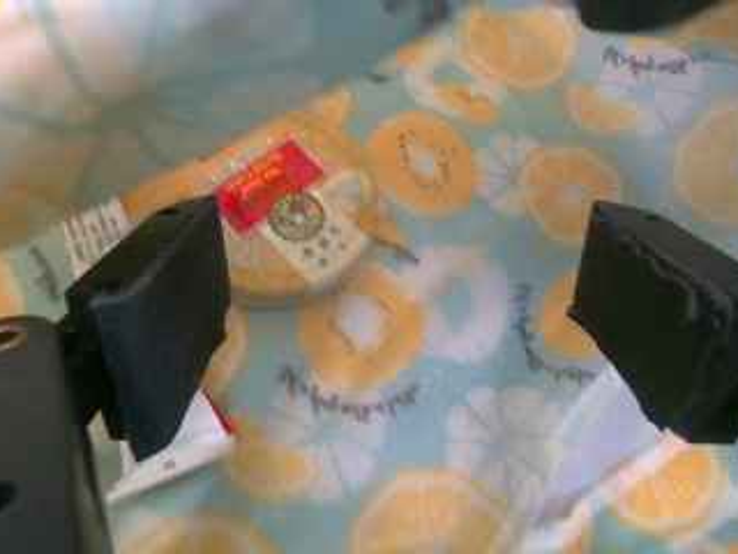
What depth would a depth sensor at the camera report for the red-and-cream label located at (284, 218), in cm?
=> ~16.2cm.
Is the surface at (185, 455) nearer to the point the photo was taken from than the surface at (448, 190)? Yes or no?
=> Yes.
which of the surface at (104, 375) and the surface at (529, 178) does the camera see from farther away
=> The surface at (529, 178).
